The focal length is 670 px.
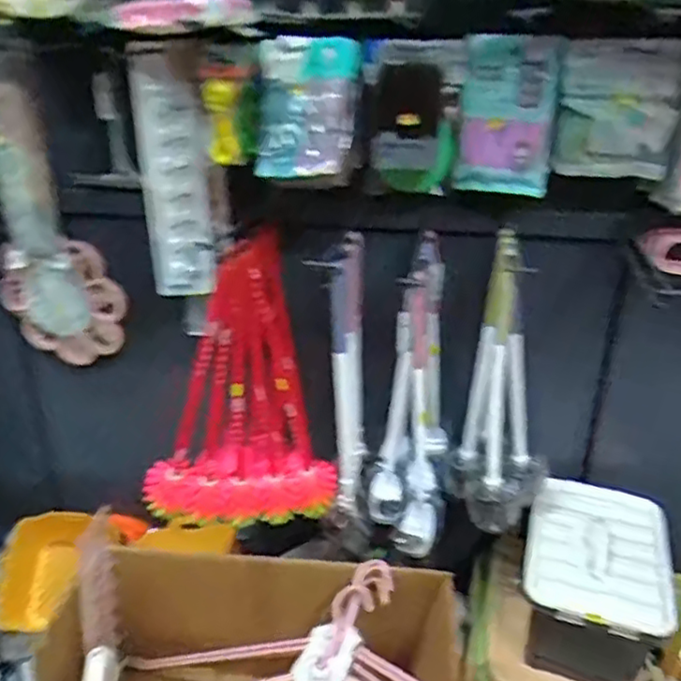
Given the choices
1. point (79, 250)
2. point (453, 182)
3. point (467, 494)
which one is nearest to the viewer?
point (453, 182)

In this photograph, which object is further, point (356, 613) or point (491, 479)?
point (491, 479)

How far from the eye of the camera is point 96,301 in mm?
1318

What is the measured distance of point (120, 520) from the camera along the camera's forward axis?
1.629m

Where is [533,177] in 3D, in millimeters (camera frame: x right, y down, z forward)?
(304, -257, 1060)

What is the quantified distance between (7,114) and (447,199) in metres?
0.725

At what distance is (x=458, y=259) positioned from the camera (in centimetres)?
117.6

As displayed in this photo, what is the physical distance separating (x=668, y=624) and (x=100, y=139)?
1.268 metres

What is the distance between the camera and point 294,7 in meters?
1.013

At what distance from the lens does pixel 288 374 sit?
3.959 feet

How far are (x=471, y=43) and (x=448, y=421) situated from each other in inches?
26.09

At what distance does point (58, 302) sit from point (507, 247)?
914 millimetres

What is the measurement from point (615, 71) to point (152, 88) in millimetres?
652

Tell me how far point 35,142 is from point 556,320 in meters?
1.001

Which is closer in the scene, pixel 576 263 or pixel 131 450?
pixel 576 263

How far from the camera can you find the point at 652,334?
1.283 meters

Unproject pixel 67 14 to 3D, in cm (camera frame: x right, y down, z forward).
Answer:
(-42.6, -50.9, 105.1)

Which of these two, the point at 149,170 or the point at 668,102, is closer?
the point at 668,102

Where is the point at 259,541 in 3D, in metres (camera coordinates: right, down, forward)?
(-0.169, 0.417, 1.393)

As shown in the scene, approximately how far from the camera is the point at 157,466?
3.943 feet

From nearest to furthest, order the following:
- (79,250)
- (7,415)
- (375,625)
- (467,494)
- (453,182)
(375,625) < (453,182) < (467,494) < (79,250) < (7,415)

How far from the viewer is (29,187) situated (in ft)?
3.792

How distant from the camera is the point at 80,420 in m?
1.541
